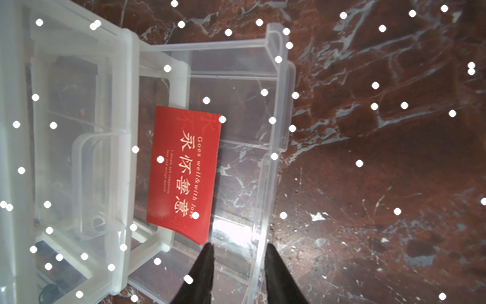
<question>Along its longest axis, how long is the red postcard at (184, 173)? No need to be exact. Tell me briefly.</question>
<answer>close to 14 centimetres</answer>
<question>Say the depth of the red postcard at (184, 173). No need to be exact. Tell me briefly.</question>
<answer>21 centimetres.</answer>
